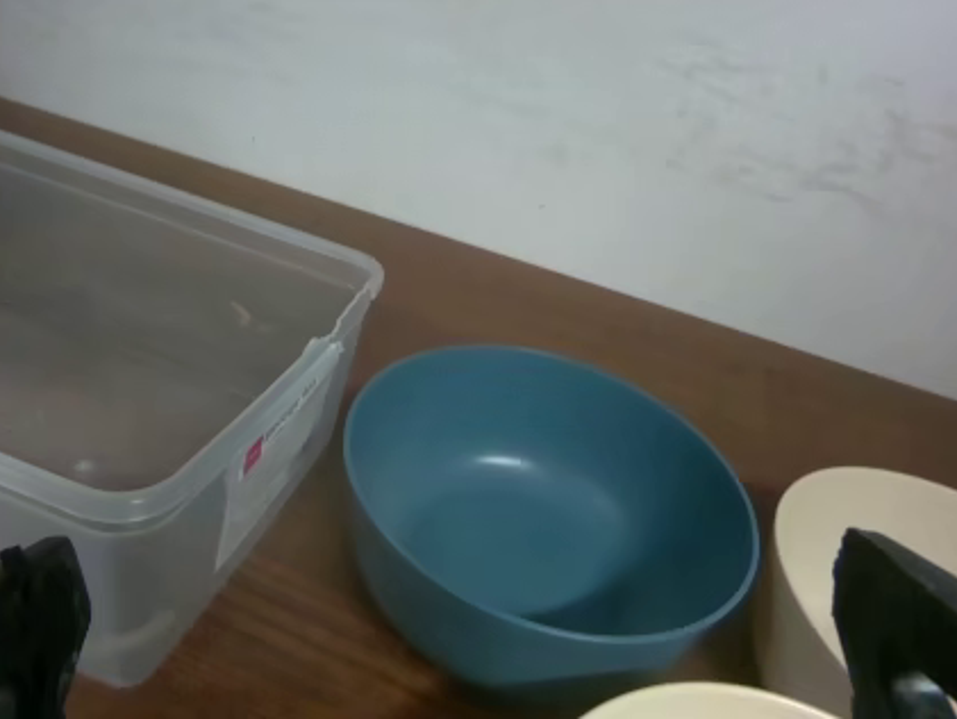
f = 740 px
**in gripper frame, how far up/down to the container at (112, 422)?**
It's 12.8 cm down in the gripper's frame.

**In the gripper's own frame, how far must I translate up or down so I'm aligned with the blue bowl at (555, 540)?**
It's 17.5 cm down.

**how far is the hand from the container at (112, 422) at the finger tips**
30.7 cm away.

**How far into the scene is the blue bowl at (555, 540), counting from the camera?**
About 34.9 cm.

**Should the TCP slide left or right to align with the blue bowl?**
Going by the photo, right.

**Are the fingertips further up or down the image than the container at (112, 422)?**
In the image, the fingertips appear further down.

